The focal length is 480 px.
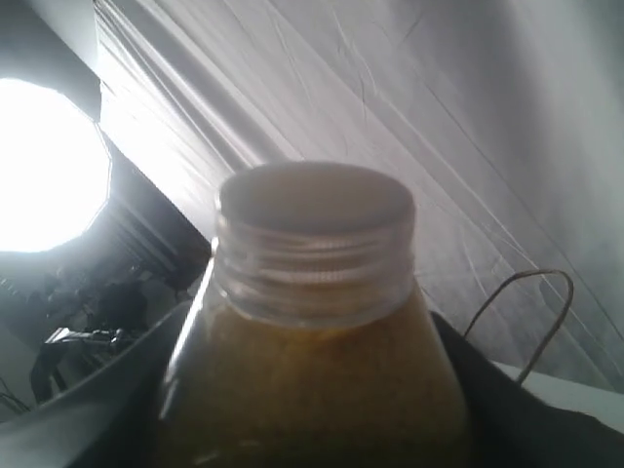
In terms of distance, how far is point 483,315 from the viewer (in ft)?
2.712

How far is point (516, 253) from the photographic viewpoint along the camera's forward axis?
2.110 feet

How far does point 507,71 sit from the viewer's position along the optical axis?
445mm

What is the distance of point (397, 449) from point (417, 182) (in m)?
0.641

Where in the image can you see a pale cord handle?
(530,321)

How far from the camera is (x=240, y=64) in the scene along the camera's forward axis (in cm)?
81.0

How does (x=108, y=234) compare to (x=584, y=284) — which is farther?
(x=108, y=234)

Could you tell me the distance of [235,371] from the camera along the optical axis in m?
0.077

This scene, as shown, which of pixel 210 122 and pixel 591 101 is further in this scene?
pixel 210 122

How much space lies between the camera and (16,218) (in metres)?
2.292

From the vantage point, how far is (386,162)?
0.702m

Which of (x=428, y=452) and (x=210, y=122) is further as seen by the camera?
(x=210, y=122)

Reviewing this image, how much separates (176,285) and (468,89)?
10.737 feet

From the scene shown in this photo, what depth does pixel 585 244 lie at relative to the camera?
53.9 cm

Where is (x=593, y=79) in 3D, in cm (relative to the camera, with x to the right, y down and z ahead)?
(22.7, -10.8, 39.0)

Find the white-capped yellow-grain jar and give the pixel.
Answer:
[312,254]

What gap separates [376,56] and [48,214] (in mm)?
2343

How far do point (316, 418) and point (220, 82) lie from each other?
2.987ft

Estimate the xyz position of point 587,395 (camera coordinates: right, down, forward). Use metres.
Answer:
(0.318, 0.209, 0.558)
